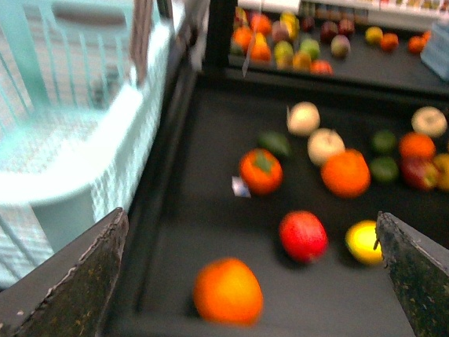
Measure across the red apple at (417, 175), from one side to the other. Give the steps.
Real span ≈ 7.6 cm
Edges: (415, 188), (422, 157)
Apparent span = sqrt((422 - 415)^2 + (188 - 157)^2) = 32 px
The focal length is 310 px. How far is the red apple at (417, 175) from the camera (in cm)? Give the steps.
Distance = focal length * real span / apparent span = 310 * 7.6 / 32 = 73.6 cm
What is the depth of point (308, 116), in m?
0.822
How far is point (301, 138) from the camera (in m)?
0.848
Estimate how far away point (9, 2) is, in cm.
43.1
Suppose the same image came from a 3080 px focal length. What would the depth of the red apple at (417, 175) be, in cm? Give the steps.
Distance = focal length * real span / apparent span = 3080 * 7.6 / 32 = 731.5 cm
